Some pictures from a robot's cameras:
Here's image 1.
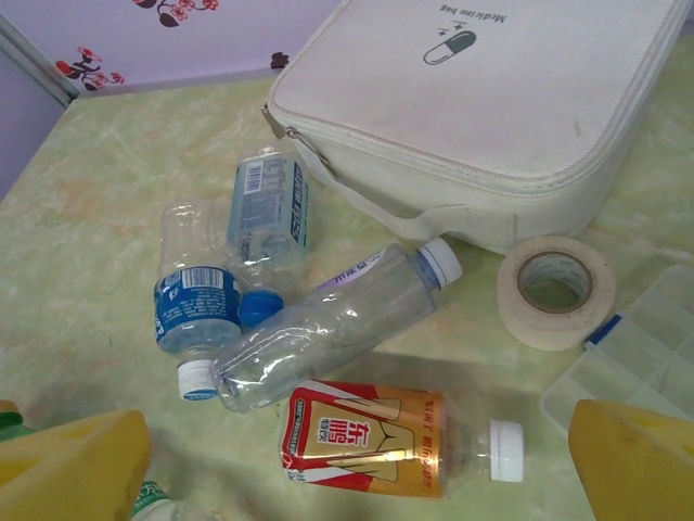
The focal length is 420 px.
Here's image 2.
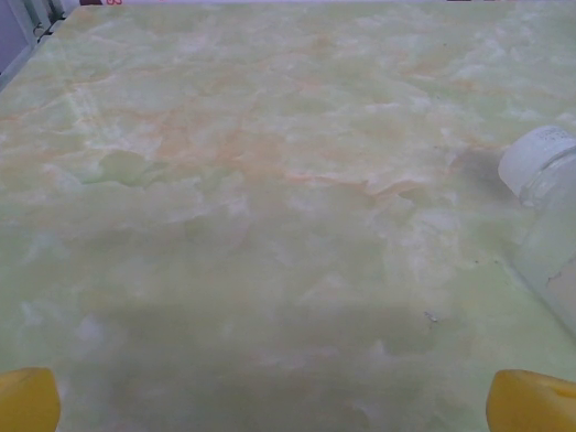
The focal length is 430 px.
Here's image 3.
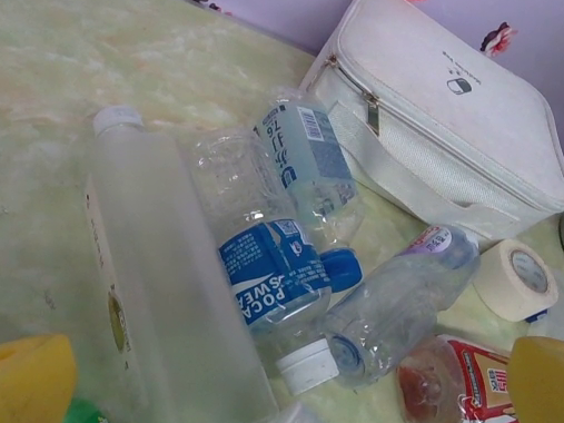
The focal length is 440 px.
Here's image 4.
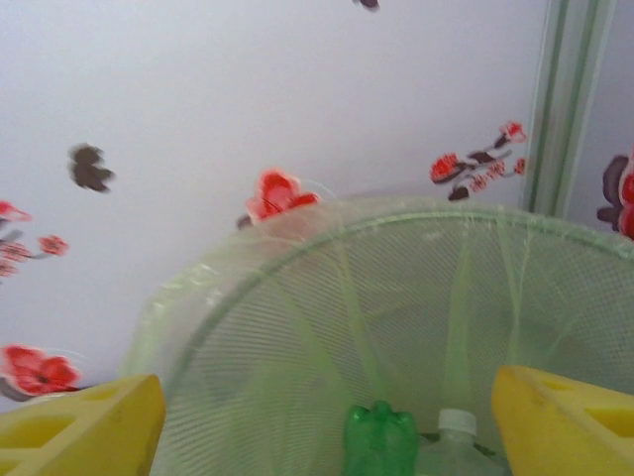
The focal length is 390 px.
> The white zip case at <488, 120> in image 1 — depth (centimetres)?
26.0 cm.
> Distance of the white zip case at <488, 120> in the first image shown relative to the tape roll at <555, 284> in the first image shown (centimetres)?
That's roughly 12.0 cm.
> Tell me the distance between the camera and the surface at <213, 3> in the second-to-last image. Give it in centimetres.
49.3 cm or so.
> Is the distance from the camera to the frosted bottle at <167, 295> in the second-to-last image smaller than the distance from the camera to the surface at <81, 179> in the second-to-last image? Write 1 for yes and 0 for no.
1
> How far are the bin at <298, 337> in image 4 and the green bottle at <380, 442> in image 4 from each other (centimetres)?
Somewhere around 11.0 cm.
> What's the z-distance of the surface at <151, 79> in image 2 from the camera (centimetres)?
Approximately 29.6 cm.
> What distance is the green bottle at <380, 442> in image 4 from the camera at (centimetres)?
The green bottle at <380, 442> in image 4 sits about 29.0 cm away.
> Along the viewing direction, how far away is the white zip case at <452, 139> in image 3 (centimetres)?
34.4 cm from the camera.
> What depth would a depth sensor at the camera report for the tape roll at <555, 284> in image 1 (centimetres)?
The depth is 28.7 cm.
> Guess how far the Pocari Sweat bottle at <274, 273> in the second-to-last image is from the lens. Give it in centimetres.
Its depth is about 23.7 cm.
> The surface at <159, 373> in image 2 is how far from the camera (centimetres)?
About 15.9 cm from the camera.
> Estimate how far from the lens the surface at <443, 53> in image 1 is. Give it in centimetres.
Roughly 30.5 cm.
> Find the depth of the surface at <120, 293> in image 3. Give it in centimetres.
The surface at <120, 293> in image 3 sits about 20.9 cm away.
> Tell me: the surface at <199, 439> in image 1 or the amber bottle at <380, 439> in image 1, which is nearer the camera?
The amber bottle at <380, 439> in image 1.
